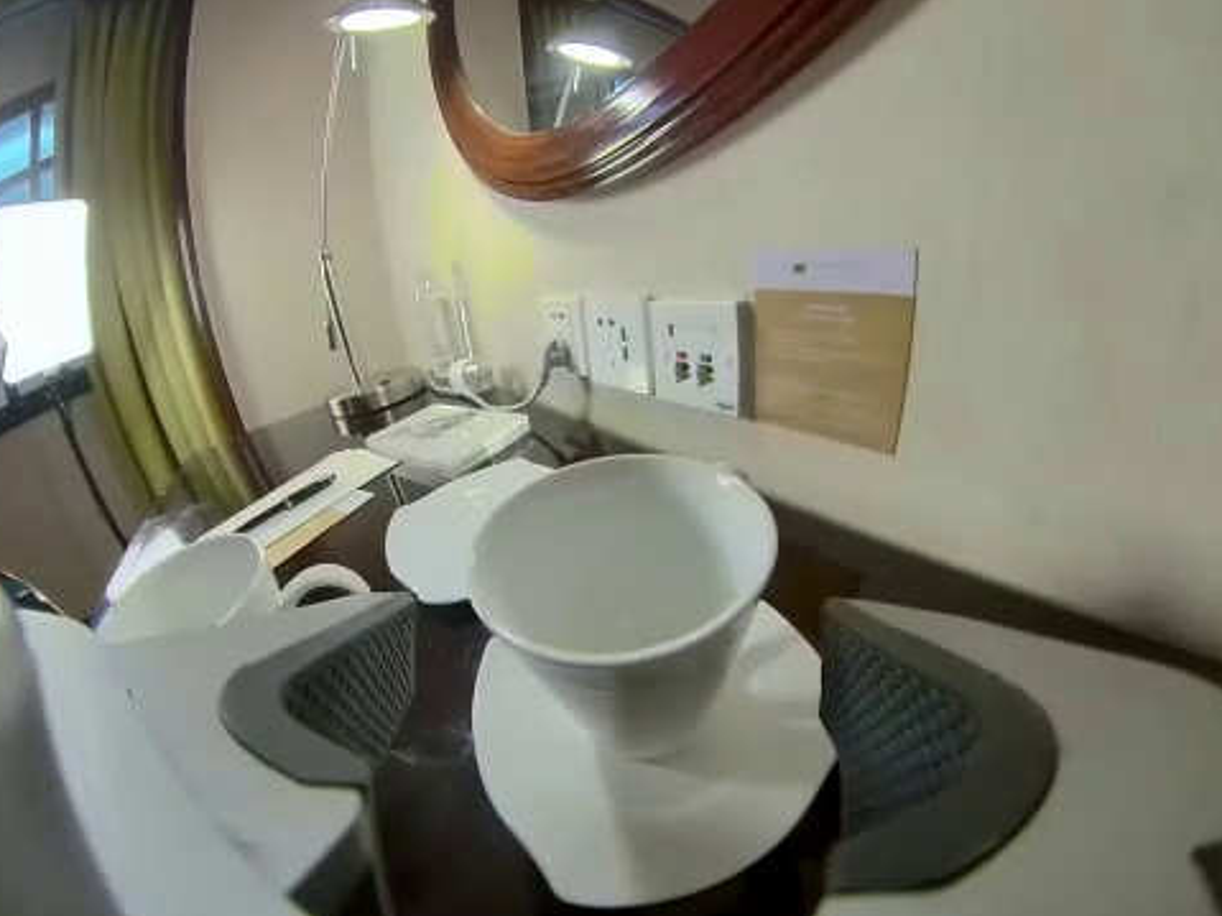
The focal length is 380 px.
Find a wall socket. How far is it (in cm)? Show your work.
Location: (667, 353)
Edges: (693, 405), (696, 301)
Size in pixels = sqrt((696 - 693)**2 + (405 - 301)**2) = 104 px
True size ~ 8.3 cm
Distance = focal length * true size / size in pixels = 380 * 8.3 / 104 = 30.3 cm
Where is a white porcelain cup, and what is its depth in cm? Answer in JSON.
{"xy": [618, 583], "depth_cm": 13.1}
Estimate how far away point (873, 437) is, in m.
0.208
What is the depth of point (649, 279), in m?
0.312
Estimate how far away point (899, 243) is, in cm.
16.7
